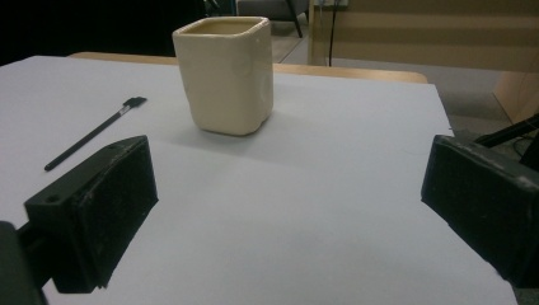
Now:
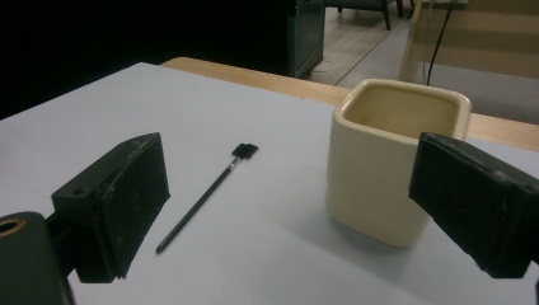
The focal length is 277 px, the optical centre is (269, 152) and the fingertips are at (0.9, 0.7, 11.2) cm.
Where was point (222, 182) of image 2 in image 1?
[112, 123]
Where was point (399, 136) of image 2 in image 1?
[222, 34]
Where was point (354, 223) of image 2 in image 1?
[213, 125]
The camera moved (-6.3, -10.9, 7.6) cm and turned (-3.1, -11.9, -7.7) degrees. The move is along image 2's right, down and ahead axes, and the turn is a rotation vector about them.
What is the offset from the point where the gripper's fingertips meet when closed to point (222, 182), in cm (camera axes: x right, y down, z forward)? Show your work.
Same point in image 1: (112, 123)
Lens distortion: small
Corrected for the turn = (112, 123) rotated by (3.1, 11.9, 7.7) degrees = (185, 95)
Shift in y = 95 - 182 = -87 px
Pixels from centre = 95 - 152 = -57 px
Depth = (focal length * move down - pixels from centre * move ahead) / shift = (277 * (-10.9) - (-57) * 7.6) / (-87) = (-3019.3 - (-433.2)) / (-87) = -2586.1 / (-87) = 29.7 cm
Right of the camera = (x - centre x) * depth / focal length = (222 - 269) * 29.7 / 277 = -5.0 cm
Down from the camera = (y - centre y) * depth / focal length = (182 - 152) * 29.7 / 277 = 3.2 cm
From the fingertips = (right, down, depth) - fingertips = (-5.0, 3.2, 29.7) - (0.9, 0.7, 11.2) = (-5.9, 2.5, 18.5) cm
Between the fingers? no
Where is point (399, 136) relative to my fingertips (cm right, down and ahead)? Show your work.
Same point in image 1: (222, 34)
Lens distortion: small
Corrected for the turn = (222, 34) rotated by (3.1, 11.9, 7.7) degrees = (297, 15)
Shift in y = 15 - 136 = -121 px
Pixels from centre = 15 - 152 = -137 px
Depth = (focal length * move down - pixels from centre * move ahead) / shift = (277 * (-10.9) - (-137) * 7.6) / (-121) = (-3019.3 - (-1041.2)) / (-121) = -1978.1 / (-121) = 16.3 cm
Right of the camera = (x - centre x) * depth / focal length = (399 - 269) * 16.3 / 277 = 7.6 cm
Down from the camera = (y - centre y) * depth / focal length = (136 - 152) * 16.3 / 277 = -0.9 cm
From the fingertips = (right, down, depth) - fingertips = (7.6, -0.9, 16.3) - (0.9, 0.7, 11.2) = (6.7, -1.6, 5.1) cm
Between the fingers? no
